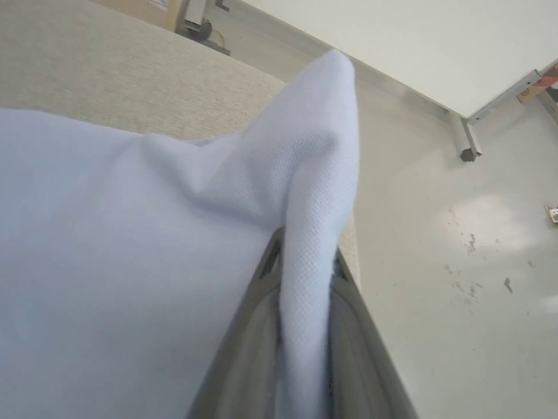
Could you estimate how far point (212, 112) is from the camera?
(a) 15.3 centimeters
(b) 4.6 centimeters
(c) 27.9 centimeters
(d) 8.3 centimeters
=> (c)
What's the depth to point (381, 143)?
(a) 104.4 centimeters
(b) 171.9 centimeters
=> (a)
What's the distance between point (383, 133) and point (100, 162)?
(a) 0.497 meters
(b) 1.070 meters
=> (b)
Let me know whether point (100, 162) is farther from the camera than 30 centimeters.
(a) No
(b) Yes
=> (a)
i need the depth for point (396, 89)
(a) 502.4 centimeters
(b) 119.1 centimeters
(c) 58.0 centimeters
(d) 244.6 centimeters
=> (b)
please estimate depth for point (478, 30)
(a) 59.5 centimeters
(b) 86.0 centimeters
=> (b)
